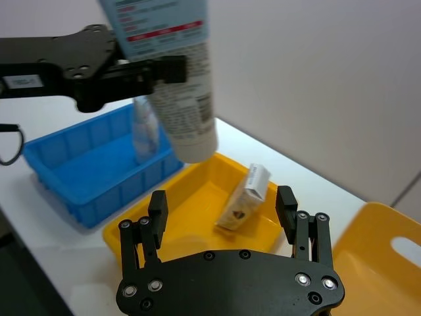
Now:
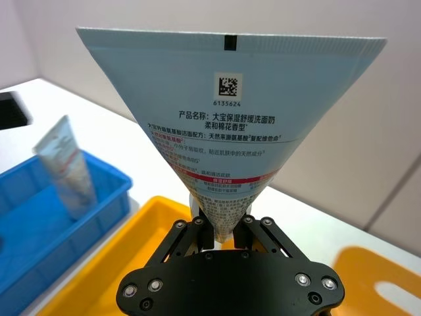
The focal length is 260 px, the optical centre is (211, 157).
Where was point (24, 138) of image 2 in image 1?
hidden
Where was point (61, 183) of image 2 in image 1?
[140, 128]
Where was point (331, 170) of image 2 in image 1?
[362, 153]
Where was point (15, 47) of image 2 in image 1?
hidden
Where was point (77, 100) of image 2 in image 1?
hidden
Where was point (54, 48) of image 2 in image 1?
hidden
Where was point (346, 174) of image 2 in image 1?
[375, 156]
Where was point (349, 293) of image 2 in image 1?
[367, 249]
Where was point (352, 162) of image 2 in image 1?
[381, 146]
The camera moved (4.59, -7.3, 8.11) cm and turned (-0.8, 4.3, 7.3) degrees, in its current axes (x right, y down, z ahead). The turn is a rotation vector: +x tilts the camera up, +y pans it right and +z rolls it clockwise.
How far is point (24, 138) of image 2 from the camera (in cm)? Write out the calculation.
In image 1: hidden, so can't triangulate
Depth by eye ≈ 57.6 cm
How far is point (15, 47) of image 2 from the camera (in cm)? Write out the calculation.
In image 1: hidden, so can't triangulate
Depth by eye ≈ 69.3 cm
